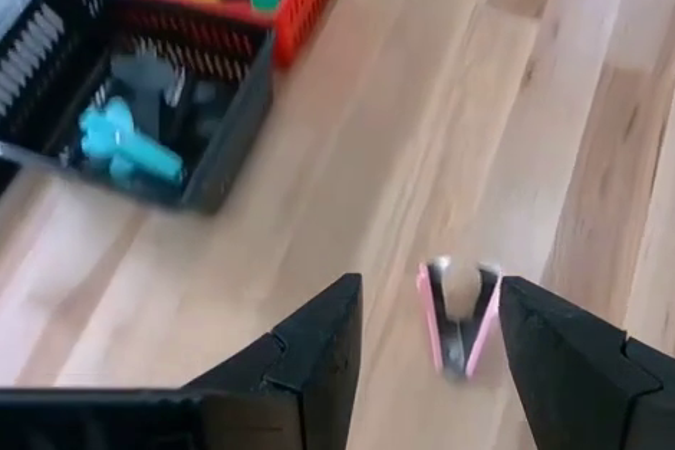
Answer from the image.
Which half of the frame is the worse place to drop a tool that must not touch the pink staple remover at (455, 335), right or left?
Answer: right
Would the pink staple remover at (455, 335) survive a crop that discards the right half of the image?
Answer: no
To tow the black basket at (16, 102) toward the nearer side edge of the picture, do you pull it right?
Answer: no
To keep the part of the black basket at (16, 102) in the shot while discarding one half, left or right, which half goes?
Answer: right
